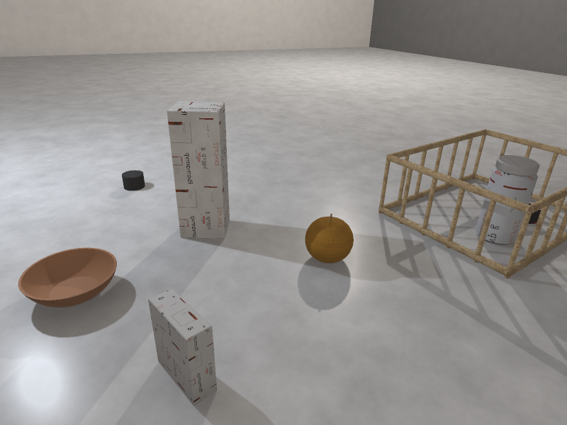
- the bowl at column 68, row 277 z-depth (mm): 558
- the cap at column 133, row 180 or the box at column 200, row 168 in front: box
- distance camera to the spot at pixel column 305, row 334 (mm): 479
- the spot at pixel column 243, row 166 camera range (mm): 967
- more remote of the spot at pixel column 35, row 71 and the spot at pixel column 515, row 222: spot at pixel column 35, row 71
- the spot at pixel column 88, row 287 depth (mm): 542
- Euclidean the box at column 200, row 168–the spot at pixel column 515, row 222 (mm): 508
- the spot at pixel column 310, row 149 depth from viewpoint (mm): 1099
